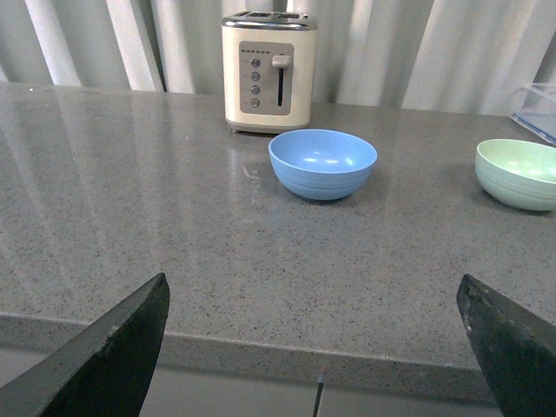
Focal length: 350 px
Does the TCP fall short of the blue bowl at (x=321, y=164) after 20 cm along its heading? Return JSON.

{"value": true}

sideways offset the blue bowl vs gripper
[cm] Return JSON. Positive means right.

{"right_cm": 5.4}

